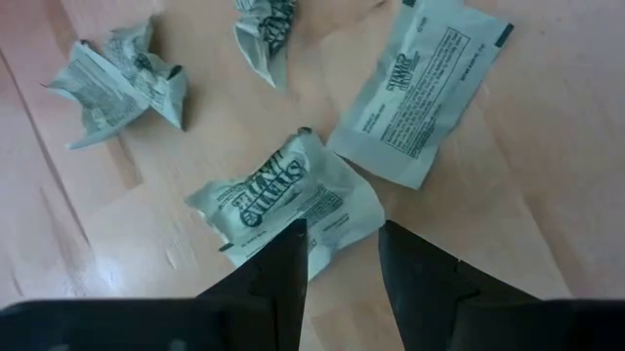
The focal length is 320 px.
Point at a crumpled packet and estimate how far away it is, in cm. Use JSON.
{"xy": [283, 195], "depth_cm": 11.2}
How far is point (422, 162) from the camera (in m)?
0.106
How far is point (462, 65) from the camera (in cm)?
10.0
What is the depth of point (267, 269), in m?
0.069
